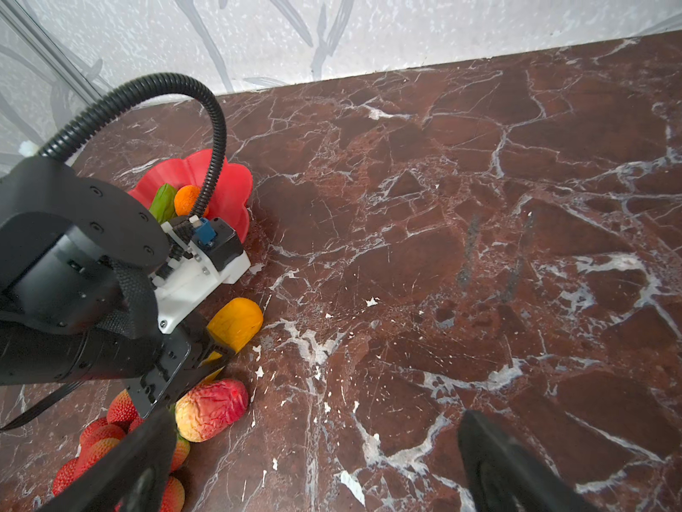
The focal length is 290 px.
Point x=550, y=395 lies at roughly 26.0cm from the camera.
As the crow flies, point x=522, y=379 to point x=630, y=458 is 7.5cm.
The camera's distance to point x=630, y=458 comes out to 23.5cm.
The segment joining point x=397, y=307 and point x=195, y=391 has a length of 21.8cm.
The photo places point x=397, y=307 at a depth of 31.7cm.
